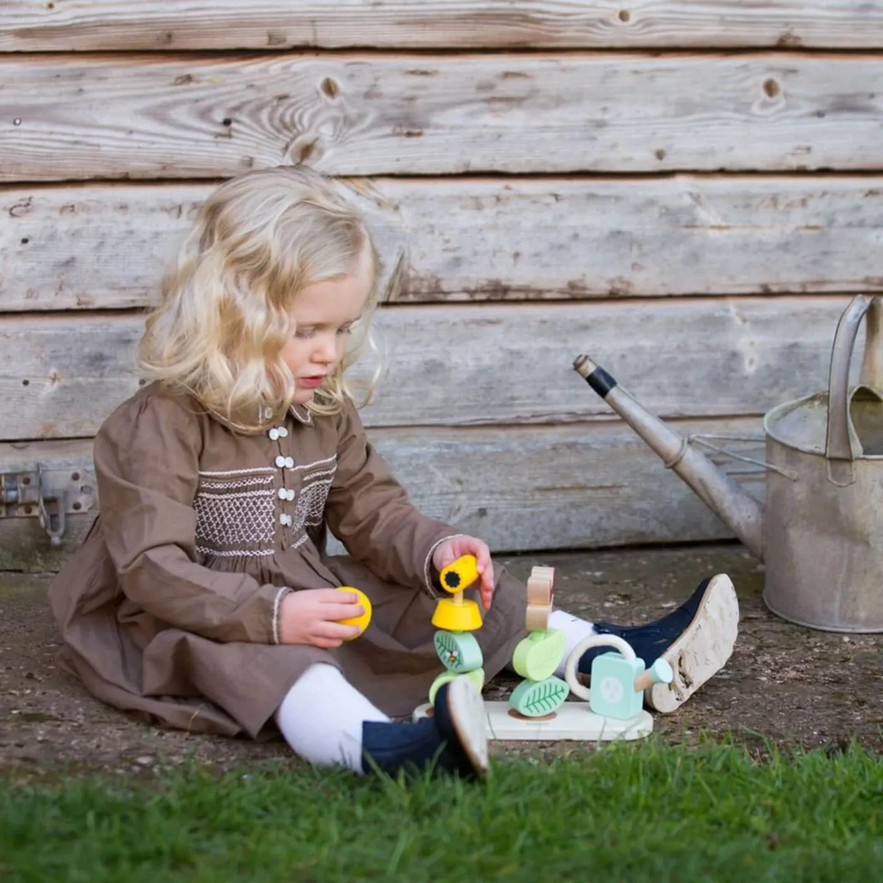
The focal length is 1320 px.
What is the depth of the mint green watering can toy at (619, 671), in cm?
241.6
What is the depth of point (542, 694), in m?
2.39
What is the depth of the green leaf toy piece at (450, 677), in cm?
230.7
